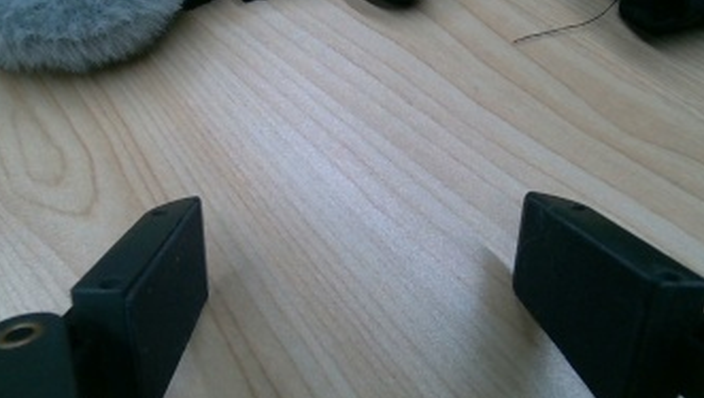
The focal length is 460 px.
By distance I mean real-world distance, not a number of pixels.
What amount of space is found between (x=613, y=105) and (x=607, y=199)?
0.107 ft

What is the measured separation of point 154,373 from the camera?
0.062 metres

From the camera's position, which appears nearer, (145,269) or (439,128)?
(145,269)

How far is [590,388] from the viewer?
0.240 feet

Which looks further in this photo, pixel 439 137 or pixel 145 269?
pixel 439 137

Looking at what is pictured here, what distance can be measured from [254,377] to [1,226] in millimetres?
73

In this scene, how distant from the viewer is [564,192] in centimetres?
12.1

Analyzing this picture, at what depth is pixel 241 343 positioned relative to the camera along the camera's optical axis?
9.8 centimetres

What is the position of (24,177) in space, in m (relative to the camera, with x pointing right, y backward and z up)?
(-0.085, -0.114, 0.006)

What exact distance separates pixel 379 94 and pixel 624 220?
0.231 ft

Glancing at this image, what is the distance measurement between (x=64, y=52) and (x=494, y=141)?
0.392 feet

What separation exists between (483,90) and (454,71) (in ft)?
0.035

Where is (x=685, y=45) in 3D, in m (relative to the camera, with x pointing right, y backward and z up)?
(0.104, -0.150, 0.048)

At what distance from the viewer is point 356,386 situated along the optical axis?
0.314 ft

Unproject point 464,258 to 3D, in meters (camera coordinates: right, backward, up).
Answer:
(0.026, -0.111, -0.014)

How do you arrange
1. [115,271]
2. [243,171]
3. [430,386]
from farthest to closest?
1. [243,171]
2. [430,386]
3. [115,271]

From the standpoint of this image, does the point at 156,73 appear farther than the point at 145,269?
Yes

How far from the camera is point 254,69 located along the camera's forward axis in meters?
0.137

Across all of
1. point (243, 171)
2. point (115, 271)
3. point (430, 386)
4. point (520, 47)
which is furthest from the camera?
point (520, 47)

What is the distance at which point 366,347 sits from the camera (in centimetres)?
9.9

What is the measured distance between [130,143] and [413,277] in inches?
3.24

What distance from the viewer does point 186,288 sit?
75mm

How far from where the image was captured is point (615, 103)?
137mm
